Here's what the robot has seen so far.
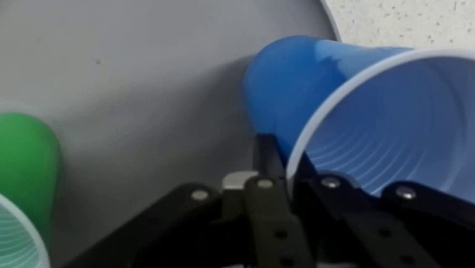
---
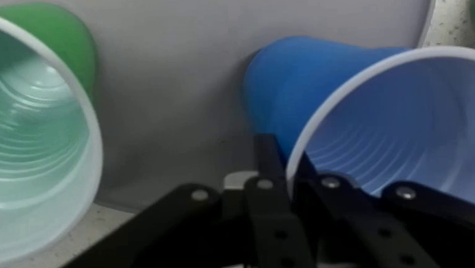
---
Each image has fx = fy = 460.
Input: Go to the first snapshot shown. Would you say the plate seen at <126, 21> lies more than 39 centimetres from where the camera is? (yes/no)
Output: No
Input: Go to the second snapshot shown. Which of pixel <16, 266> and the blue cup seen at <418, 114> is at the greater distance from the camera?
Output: Pixel <16, 266>
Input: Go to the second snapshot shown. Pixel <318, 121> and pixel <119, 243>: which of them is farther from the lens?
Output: Pixel <318, 121>
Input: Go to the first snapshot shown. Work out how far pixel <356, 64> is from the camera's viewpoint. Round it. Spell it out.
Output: Fifteen centimetres
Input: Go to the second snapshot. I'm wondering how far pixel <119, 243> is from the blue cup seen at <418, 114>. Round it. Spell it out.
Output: Fifteen centimetres
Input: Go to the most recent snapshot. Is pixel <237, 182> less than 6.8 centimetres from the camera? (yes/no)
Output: No
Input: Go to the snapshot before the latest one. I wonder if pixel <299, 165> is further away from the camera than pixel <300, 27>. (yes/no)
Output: No
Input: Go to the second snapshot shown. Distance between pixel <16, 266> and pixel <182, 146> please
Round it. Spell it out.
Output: Fourteen centimetres
